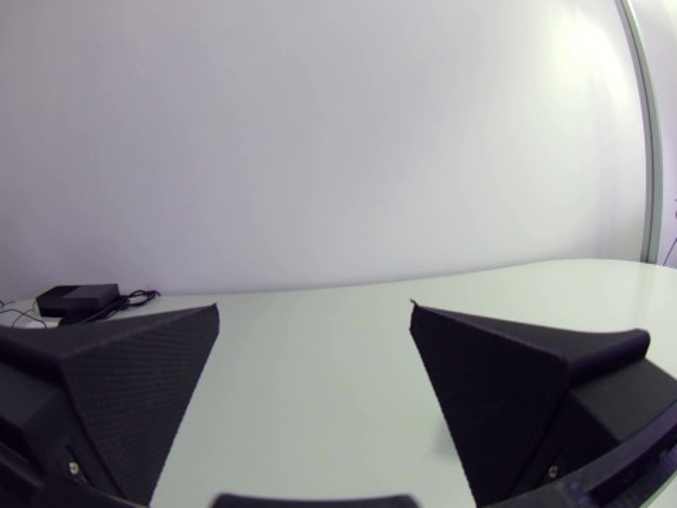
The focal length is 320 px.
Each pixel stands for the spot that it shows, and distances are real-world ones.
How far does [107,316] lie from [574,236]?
1399 millimetres

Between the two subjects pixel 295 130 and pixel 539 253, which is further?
pixel 539 253

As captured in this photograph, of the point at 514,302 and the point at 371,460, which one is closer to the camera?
the point at 371,460

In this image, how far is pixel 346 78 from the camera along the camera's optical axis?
69.2 cm

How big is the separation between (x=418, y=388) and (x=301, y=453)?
0.181m

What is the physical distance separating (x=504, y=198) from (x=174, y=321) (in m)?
0.913

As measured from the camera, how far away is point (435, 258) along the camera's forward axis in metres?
0.831

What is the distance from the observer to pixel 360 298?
72.8cm

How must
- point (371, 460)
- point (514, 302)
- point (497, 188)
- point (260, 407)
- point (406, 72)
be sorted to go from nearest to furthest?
point (371, 460)
point (260, 407)
point (514, 302)
point (406, 72)
point (497, 188)

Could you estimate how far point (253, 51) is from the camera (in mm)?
647

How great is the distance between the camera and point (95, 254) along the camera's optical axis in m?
0.727

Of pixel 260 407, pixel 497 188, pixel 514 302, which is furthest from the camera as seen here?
pixel 497 188

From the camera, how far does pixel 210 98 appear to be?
2.184ft

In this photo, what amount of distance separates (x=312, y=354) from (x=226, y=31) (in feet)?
2.497

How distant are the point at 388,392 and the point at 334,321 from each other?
244 mm

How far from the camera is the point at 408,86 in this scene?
71.2 cm

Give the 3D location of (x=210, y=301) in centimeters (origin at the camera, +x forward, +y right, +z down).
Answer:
(73.5, -30.9, 11.9)

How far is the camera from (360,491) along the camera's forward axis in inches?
9.67

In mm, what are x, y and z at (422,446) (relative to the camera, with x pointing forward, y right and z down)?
(297, 95, 211)

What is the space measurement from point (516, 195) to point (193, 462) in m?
0.947

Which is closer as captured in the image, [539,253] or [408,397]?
[408,397]

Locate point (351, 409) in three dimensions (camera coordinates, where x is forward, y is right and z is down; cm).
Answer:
(37.1, 2.0, 19.6)

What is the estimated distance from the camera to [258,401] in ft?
1.273
